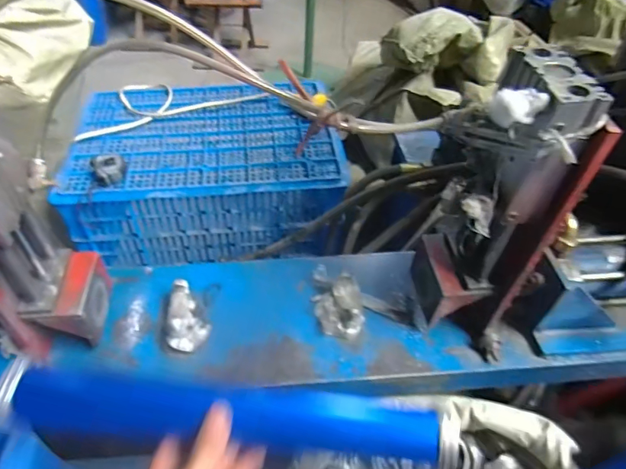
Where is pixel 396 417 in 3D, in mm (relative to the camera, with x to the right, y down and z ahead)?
(98, 219, 544)

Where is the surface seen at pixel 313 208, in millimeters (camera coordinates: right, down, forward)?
(-1, -58, 1030)

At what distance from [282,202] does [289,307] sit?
428 mm

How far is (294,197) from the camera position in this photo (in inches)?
39.47

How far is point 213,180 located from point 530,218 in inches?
25.82

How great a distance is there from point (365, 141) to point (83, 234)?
2.576 feet

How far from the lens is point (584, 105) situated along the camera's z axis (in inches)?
14.16

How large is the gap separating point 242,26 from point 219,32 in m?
0.107

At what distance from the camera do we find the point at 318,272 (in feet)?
2.065

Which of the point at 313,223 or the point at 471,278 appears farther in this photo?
the point at 313,223

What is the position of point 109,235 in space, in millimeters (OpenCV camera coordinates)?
(-454, 3, 978)

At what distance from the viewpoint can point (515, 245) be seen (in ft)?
1.590

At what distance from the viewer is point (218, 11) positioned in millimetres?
1947

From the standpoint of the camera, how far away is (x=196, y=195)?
93.5cm

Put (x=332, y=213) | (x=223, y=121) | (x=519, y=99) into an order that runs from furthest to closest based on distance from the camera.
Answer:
1. (x=223, y=121)
2. (x=332, y=213)
3. (x=519, y=99)

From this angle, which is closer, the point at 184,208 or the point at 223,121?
the point at 184,208

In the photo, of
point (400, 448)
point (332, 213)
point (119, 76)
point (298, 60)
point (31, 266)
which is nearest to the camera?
point (31, 266)

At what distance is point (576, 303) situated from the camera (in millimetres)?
562

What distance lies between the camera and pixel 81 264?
517 millimetres

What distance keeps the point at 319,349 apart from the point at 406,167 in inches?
16.02

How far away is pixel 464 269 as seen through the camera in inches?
21.14

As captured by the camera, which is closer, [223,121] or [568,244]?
[568,244]

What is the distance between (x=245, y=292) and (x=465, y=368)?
0.300 metres
